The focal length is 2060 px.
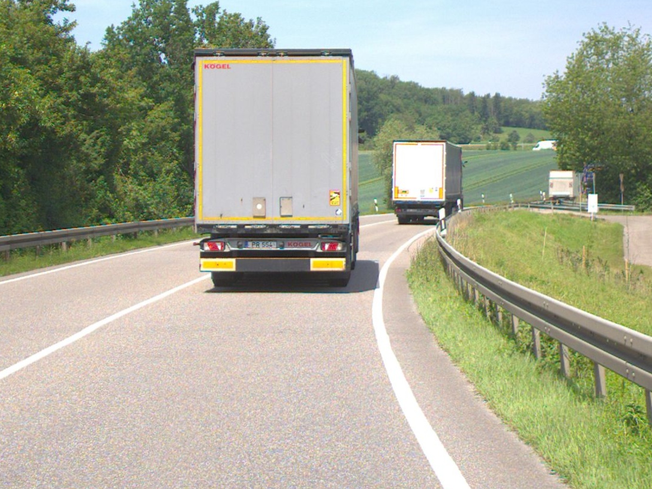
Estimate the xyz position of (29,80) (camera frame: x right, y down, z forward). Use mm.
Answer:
(-8082, -4426, 55784)

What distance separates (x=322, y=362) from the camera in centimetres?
1930

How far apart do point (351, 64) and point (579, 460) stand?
21.4 m

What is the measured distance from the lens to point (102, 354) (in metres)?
20.3

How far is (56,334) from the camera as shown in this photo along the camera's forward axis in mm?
23059

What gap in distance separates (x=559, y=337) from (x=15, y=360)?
517 cm

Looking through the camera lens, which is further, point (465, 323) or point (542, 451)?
point (465, 323)

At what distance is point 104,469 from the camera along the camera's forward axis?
1173 cm

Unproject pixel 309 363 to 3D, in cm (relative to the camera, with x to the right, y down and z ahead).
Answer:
(-16, 109, 1894)

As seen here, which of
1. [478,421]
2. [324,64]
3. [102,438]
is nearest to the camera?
[102,438]

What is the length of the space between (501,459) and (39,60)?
4533 cm

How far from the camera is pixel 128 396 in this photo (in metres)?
16.1

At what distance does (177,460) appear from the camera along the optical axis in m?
12.1

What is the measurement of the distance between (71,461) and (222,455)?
3.01 ft

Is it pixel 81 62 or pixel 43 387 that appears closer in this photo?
pixel 43 387

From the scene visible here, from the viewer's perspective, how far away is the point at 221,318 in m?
25.7

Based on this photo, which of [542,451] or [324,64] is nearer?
[542,451]

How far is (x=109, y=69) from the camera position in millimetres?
61468

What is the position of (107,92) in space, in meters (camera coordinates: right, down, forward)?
(-6.58, -4.54, 61.74)

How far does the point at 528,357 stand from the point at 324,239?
15.3 meters

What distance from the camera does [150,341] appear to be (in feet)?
72.5

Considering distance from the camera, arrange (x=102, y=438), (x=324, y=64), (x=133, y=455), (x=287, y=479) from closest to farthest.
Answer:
1. (x=287, y=479)
2. (x=133, y=455)
3. (x=102, y=438)
4. (x=324, y=64)

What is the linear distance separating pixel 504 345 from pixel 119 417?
5804mm
